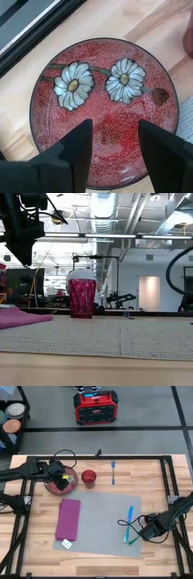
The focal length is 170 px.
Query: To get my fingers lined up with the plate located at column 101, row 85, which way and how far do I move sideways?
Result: Estimate: 1.3 centimeters left.
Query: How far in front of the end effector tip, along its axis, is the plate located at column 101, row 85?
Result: Still 16.1 centimeters.
